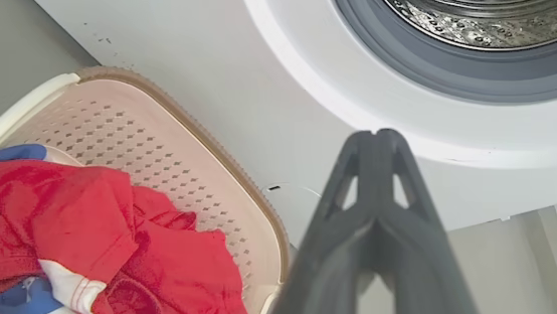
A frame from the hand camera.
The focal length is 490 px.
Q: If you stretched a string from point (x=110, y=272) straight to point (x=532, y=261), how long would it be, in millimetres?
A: 1617 millimetres.
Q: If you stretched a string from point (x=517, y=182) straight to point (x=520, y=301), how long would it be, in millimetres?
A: 1109 millimetres.
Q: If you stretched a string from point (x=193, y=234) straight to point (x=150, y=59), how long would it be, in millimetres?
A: 199 millimetres.
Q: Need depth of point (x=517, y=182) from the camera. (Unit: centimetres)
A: 52.2 centimetres.
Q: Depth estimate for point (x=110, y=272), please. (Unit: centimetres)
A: 43.2 centimetres.
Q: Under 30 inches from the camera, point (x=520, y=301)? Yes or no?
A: No.
